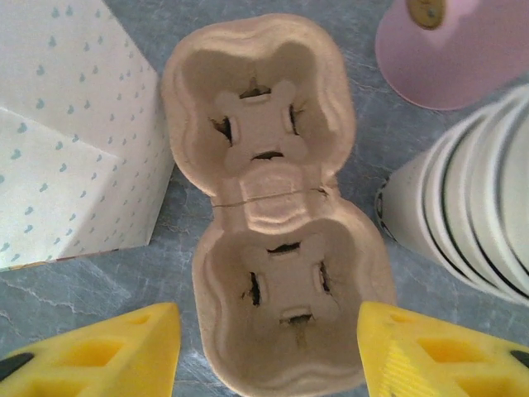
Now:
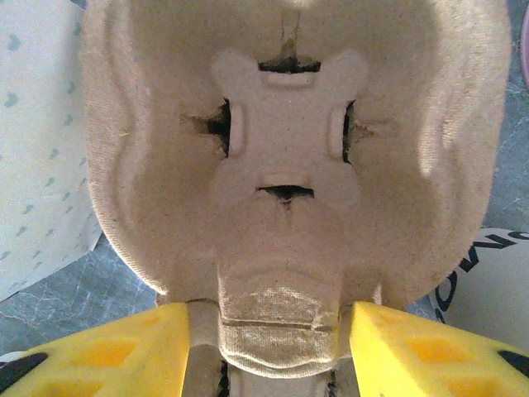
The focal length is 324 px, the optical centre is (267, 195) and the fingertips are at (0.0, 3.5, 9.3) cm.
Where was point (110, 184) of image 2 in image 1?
[182, 146]
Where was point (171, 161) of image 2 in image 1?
[207, 138]
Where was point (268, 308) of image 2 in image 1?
[268, 188]
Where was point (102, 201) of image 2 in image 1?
[179, 153]
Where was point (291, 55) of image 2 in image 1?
[255, 87]
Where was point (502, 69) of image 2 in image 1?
[339, 63]
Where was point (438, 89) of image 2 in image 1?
[319, 77]
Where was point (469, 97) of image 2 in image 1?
[331, 76]
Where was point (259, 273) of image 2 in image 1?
[260, 173]
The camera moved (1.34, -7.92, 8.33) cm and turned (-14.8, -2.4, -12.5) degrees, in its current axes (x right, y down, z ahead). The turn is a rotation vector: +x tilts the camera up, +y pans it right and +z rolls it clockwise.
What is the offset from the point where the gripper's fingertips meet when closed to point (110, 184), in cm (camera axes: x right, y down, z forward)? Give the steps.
Same point in image 1: (182, 146)
Lens distortion: small
Corrected for the turn = (182, 146) rotated by (14.8, 2.4, 12.5) degrees = (213, 39)
Shift in y = 39 - 184 = -145 px
Pixels from centre = 39 - 195 = -156 px
Depth = (focal length × move down - pixels from centre × move ahead) / shift = (324 × (-7.92) - (-156) × 8.33) / (-145) = (-2566.08 - (-1299.48)) / (-145) = -1266.6 / (-145) = 8.7 cm
Right of the camera = (x - centre x) × depth / focal length = (110 - 267) × 8.7 / 324 = -4.2 cm
Down from the camera = (y - centre y) × depth / focal length = (184 - 195) × 8.7 / 324 = -0.3 cm
From the fingertips = (right, down, depth) - fingertips = (-4.2, -0.3, 8.7) - (0.0, 3.5, 9.3) = (-4.2, -3.8, -0.6) cm
Between the fingers? no
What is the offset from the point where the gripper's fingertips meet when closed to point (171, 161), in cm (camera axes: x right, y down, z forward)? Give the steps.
Same point in image 1: (207, 138)
Lens distortion: small
Corrected for the turn = (207, 138) rotated by (14.8, 2.4, 12.5) degrees = (241, 35)
Shift in y = 35 - 161 = -126 px
Pixels from centre = 35 - 195 = -160 px
Depth = (focal length × move down - pixels from centre × move ahead) / shift = (324 × (-7.92) - (-160) × 8.33) / (-126) = (-2566.08 - (-1332.8)) / (-126) = -1233.28 / (-126) = 9.8 cm
Right of the camera = (x - centre x) × depth / focal length = (171 - 267) × 9.8 / 324 = -2.9 cm
Down from the camera = (y - centre y) × depth / focal length = (161 - 195) × 9.8 / 324 = -1.0 cm
From the fingertips = (right, down, depth) - fingertips = (-2.9, -1.0, 9.8) - (0.0, 3.5, 9.3) = (-2.9, -4.5, 0.5) cm
Between the fingers? no
